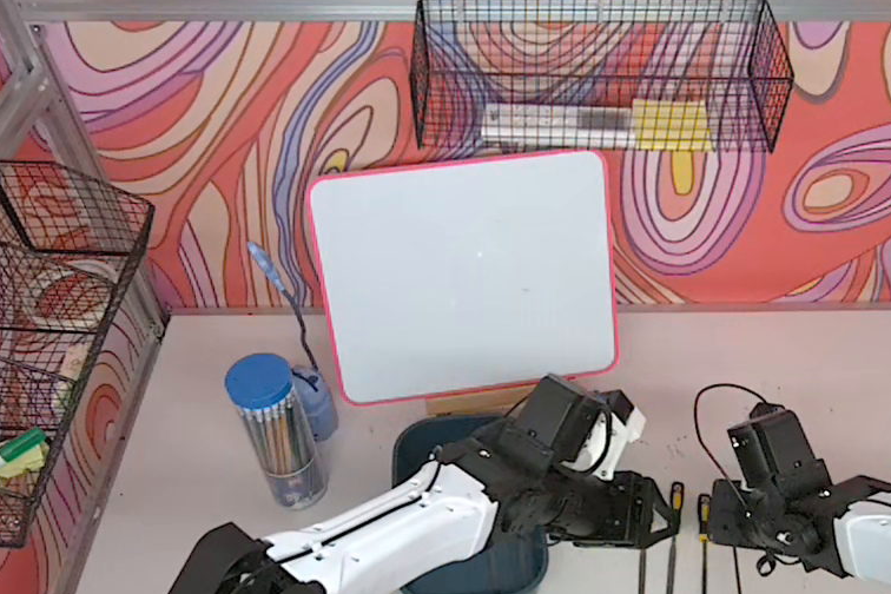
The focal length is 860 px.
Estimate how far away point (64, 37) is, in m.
0.948
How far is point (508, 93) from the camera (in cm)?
101.7
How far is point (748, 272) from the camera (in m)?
1.221
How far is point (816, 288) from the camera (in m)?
1.248
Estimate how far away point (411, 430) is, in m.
1.014
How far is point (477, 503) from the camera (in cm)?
61.8
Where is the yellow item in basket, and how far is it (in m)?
(651, 118), 0.923 m
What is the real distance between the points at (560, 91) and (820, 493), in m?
0.572
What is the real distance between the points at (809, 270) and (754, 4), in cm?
42.2
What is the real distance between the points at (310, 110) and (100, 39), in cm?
23.1
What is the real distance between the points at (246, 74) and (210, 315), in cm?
38.5
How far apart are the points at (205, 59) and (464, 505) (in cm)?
66.9
